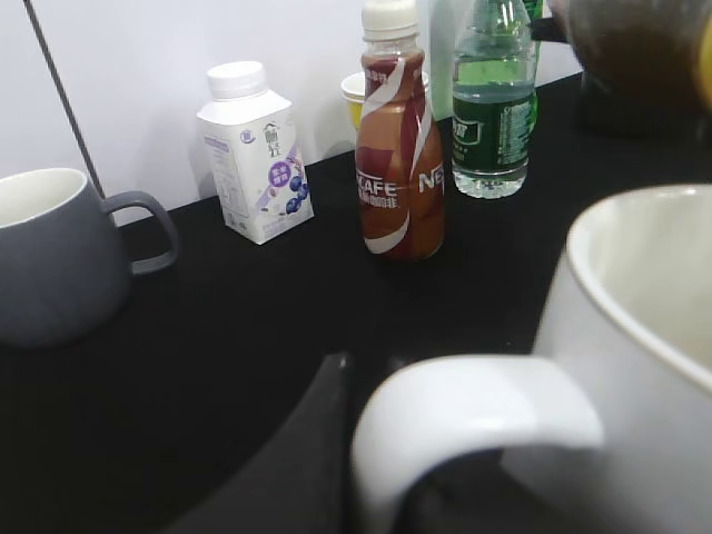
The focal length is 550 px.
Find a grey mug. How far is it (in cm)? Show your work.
Location: (68, 272)
Endpoints: (89, 181), (89, 330)
Apparent span = 330 - 181 = 149 px
True span ≈ 8.9 cm
Depth = focal length · true span / apparent span = 550 · 8.9 / 149 = 32.9 cm
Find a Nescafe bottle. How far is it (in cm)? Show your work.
Location: (398, 150)
Endpoints: (359, 130), (437, 130)
Apparent span = 437 - 359 = 78 px
True span ≈ 4.8 cm
Depth = focal length · true span / apparent span = 550 · 4.8 / 78 = 33.8 cm
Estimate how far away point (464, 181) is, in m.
0.432
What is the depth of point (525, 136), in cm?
40.9
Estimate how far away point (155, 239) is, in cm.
43.4
